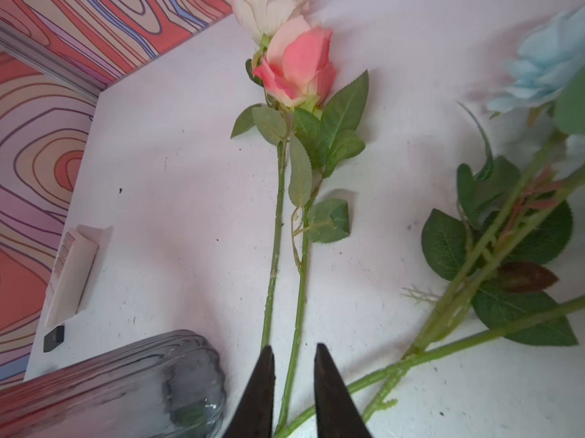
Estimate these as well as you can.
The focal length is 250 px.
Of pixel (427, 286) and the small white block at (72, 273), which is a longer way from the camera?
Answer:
The small white block at (72, 273)
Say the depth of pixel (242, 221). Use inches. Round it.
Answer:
10 in
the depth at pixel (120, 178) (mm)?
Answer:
410 mm
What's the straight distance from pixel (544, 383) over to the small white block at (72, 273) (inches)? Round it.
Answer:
20 in
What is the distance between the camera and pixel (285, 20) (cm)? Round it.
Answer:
24 cm
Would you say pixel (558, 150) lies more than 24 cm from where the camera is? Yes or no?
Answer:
No
